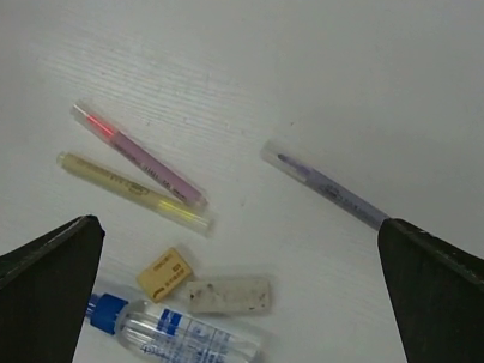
Tell me how much farther the gripper must advance to line up with the blue-and-white tube.
approx. 0.031 metres
Does the pink pen at (139,156) lie closer than 0.4 metres to the tips of the claw?
yes
The yellow pen at (134,191) closer than 0.08 metres to the fingertips?
no
how far forward must the claw go to be level with the pale eraser at (231,294)
approx. 0.055 metres
Tell the distance of the fingers tips to the tan eraser at (165,270).
approx. 0.174 metres
Robot, how far are your fingertips from the dark purple pen at (325,191)?
approx. 0.191 metres
The blue-and-white tube left of the gripper?
yes
